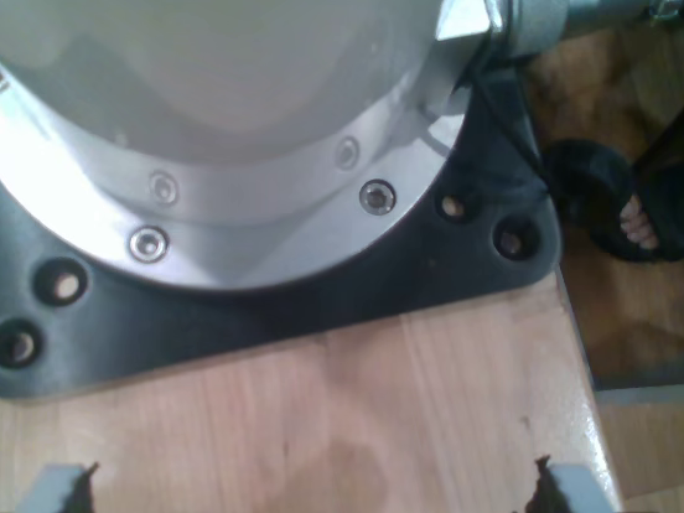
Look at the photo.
How long would a straight line from the spot at (x=253, y=324) to the black plate seen at (x=309, y=302) be?
Answer: ~1.4 cm
Looking at this photo, what's the depth of the spot at (x=284, y=400)?
Answer: ~19.0 cm
Out of the spot at (x=53, y=469) and the spot at (x=290, y=239), which one is the farther away?
Answer: the spot at (x=290, y=239)
How far is the black plate seen at (x=309, y=302) from me, looking through this camera?
Answer: ~17.2 cm
I'd like the distance from the camera to the spot at (x=253, y=324).
Answer: ~17.4 cm
